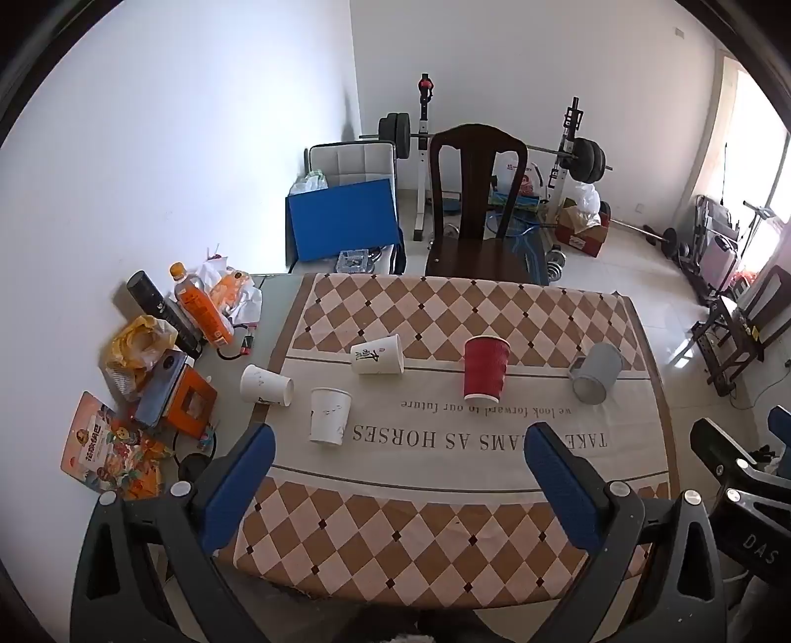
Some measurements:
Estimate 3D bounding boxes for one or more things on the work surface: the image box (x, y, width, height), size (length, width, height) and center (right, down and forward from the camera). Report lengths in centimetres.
- orange box: [162, 366, 56, 73], [11.5, 2.1, 11.6], [-39.2, 16.0, 47.6] cm
- gray mug: [570, 342, 54, 63], [10.5, 9.2, 8.1], [39.3, 9.9, 50.4] cm
- white paper cup: [310, 388, 42, 57], [8.5, 6.1, 6.7], [-10.8, 16.6, 48.7] cm
- white paper cup: [240, 365, 54, 42], [8.8, 5.9, 7.0], [-23.7, 12.8, 52.3] cm
- red paper cup: [464, 335, 46, 68], [11.1, 7.8, 8.4], [16.0, 9.5, 51.9] cm
- white paper cup: [350, 334, 54, 40], [9.6, 5.1, 7.2], [-3.3, 7.2, 55.6] cm

